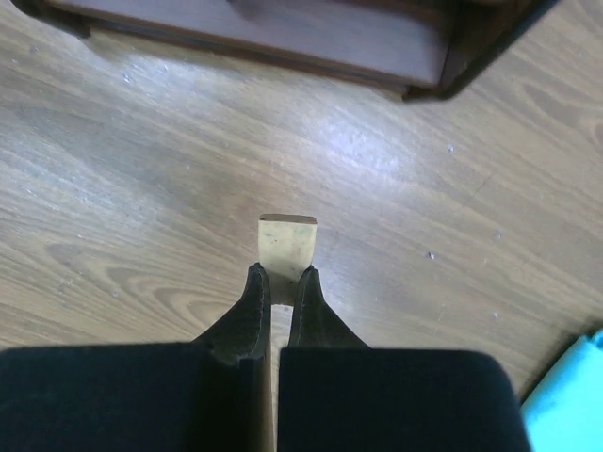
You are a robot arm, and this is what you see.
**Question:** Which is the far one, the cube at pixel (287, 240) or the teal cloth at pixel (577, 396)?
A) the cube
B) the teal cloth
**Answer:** B)

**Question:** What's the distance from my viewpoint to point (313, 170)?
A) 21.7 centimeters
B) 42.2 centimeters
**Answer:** A)

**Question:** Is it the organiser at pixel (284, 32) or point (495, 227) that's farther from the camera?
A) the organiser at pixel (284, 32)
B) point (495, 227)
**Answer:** B)

